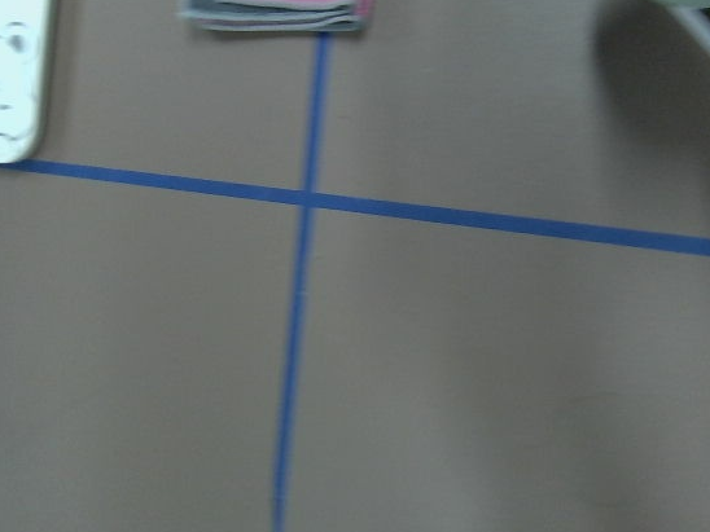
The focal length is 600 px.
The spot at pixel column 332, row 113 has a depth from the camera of 40.2 cm.
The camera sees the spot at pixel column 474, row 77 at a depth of 37.3 cm.
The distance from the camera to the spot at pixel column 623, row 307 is 35.7 cm.
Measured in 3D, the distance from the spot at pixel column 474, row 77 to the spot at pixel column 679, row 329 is 19.7 cm.
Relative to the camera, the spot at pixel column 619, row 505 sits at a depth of 36.2 cm.
